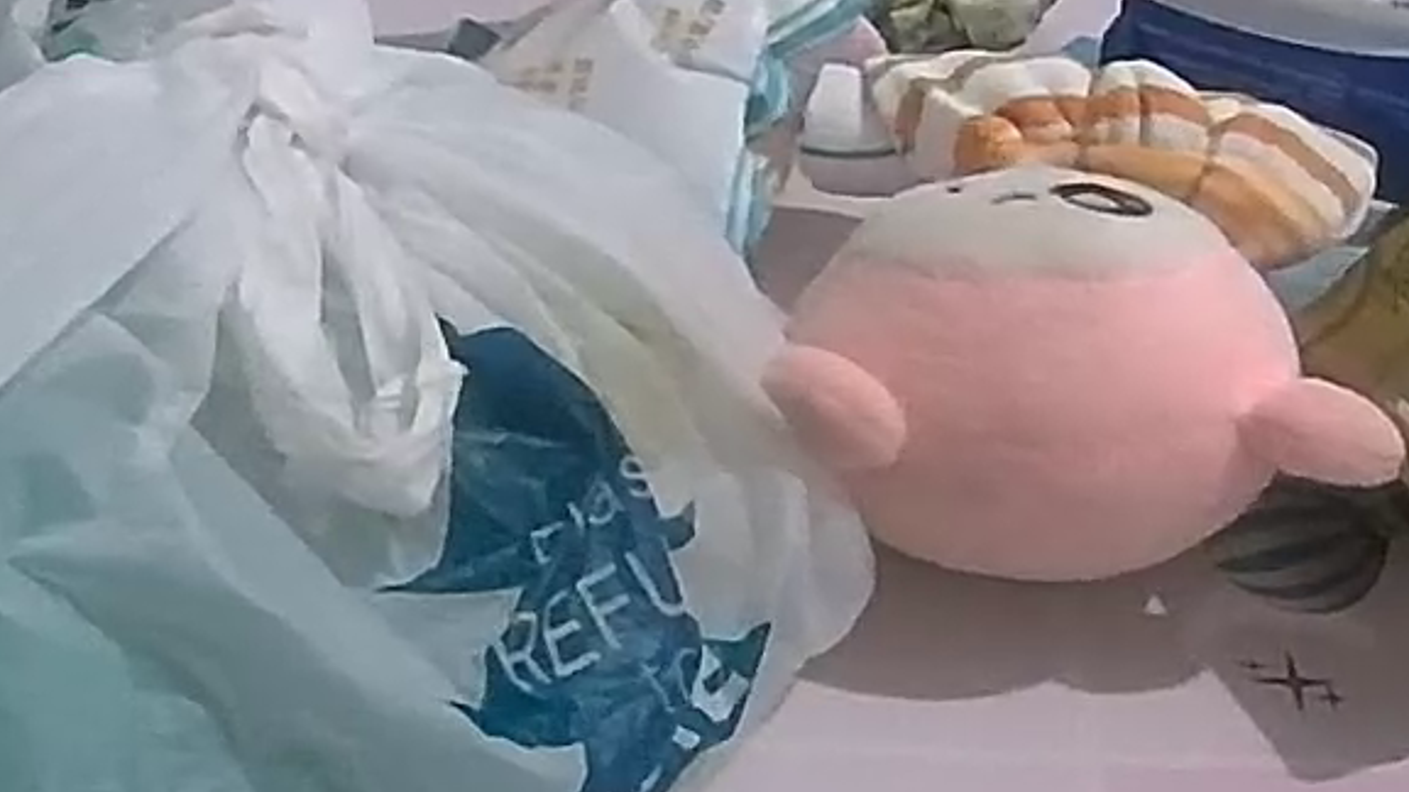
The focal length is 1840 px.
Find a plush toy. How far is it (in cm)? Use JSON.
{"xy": [1040, 372], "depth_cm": 27.6}
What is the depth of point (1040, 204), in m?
0.30
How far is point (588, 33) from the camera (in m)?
0.39
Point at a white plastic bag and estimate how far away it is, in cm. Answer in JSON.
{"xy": [211, 529], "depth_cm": 20.7}
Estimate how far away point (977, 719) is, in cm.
32.3
